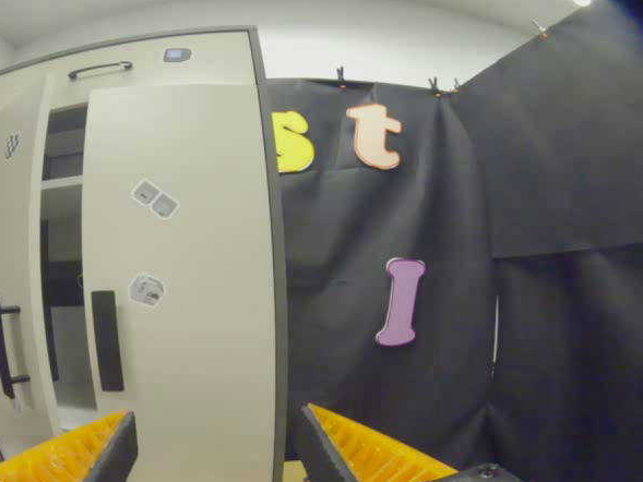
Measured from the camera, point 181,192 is 42.8 cm away.
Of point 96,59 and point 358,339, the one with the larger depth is point 358,339.
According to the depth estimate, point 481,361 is 111.5 cm from the camera.
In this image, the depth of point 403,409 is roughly 106.5 cm.
